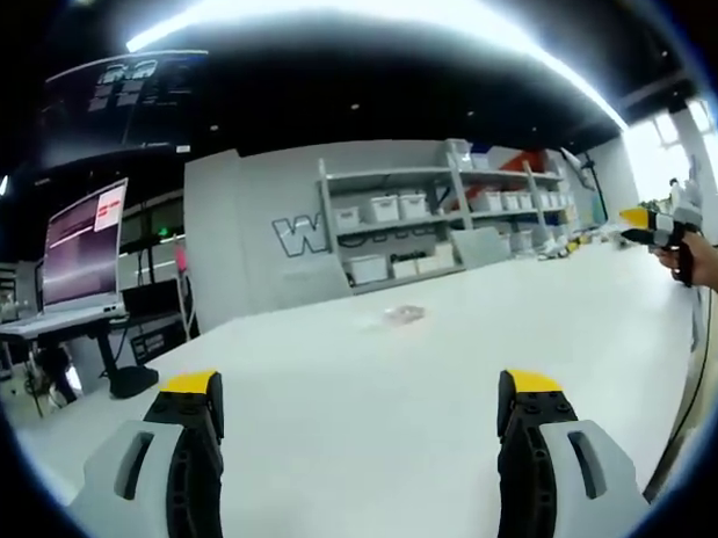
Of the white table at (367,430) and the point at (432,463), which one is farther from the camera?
the white table at (367,430)
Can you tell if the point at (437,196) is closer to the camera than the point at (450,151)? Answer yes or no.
no
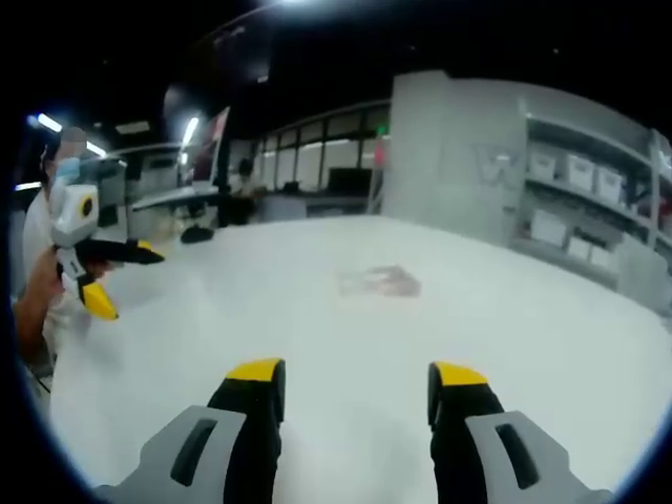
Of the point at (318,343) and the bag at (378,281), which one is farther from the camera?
the bag at (378,281)
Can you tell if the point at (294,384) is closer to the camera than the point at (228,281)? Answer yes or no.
yes
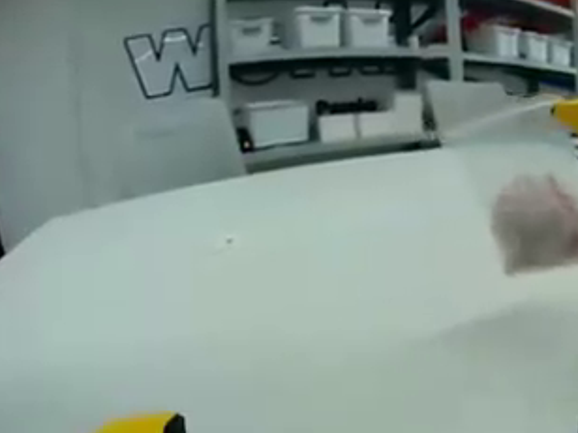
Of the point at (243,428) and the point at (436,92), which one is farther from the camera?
the point at (436,92)
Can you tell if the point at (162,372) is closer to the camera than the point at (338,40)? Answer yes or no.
yes
